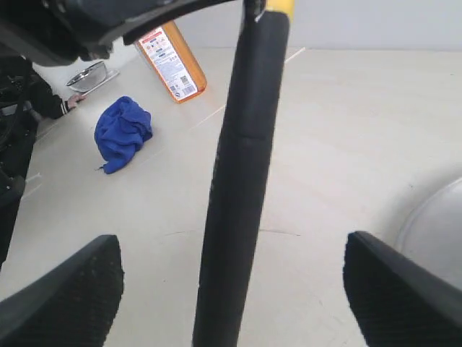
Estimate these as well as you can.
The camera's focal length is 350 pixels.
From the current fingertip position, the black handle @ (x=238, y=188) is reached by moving 0.1cm to the right, 2.6cm up and 0.2cm forward.
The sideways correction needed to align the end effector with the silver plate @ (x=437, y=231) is 15.7cm to the right.
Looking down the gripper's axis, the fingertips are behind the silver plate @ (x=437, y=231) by 13.4cm.
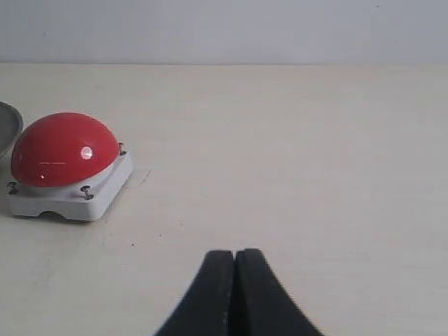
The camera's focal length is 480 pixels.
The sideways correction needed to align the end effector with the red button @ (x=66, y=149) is 13.3cm to the left.
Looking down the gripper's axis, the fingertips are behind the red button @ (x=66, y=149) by 27.4cm.
